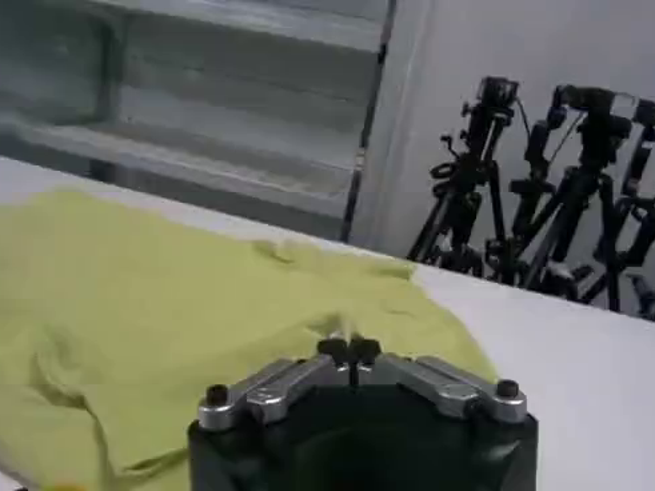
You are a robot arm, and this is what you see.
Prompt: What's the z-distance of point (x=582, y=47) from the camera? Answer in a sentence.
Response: The range from the camera to point (x=582, y=47) is 1.303 m.

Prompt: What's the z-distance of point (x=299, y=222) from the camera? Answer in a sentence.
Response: The range from the camera to point (x=299, y=222) is 1.420 m.

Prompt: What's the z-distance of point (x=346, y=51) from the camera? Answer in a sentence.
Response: The range from the camera to point (x=346, y=51) is 1.271 m.

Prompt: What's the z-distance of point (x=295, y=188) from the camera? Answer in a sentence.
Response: The range from the camera to point (x=295, y=188) is 1.088 m.

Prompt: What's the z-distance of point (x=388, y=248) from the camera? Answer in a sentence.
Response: The range from the camera to point (x=388, y=248) is 1.541 m.

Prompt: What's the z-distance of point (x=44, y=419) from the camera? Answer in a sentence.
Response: The range from the camera to point (x=44, y=419) is 0.227 m.

